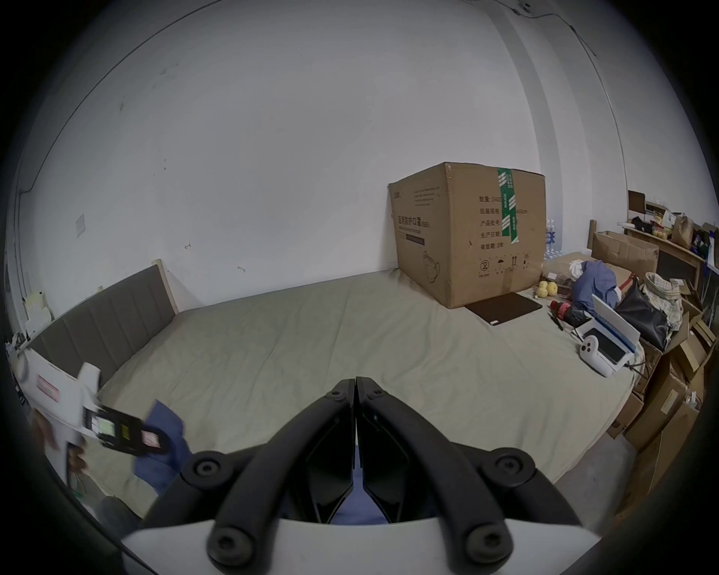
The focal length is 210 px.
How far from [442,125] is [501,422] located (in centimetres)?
146.2

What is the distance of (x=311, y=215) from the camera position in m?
1.104

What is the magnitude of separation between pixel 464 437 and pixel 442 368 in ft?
0.619

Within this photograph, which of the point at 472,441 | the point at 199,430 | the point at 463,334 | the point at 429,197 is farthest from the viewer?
the point at 429,197

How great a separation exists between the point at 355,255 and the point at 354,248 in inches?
1.64

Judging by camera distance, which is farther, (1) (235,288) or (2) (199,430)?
(1) (235,288)

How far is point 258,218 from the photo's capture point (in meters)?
1.057

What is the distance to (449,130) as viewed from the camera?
101.5 centimetres

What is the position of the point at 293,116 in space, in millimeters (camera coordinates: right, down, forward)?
(-366, -940, 883)

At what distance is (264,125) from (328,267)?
3.009ft

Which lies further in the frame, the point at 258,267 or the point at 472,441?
the point at 258,267

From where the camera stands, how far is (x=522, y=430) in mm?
252

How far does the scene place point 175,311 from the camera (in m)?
1.079

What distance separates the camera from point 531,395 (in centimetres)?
31.3

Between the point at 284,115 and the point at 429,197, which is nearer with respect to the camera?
the point at 429,197

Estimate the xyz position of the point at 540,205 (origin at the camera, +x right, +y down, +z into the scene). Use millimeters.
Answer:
(747, -343, 630)

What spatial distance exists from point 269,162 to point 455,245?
101.9 centimetres

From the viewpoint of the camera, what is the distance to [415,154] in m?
1.056

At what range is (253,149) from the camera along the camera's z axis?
0.916 meters

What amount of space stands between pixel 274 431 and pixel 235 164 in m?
1.251

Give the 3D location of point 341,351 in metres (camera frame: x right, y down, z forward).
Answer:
(-0.051, 0.178, 0.578)

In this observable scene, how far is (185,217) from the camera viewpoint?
0.958m

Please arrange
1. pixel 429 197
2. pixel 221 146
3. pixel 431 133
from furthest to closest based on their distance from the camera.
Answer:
pixel 431 133 > pixel 221 146 > pixel 429 197
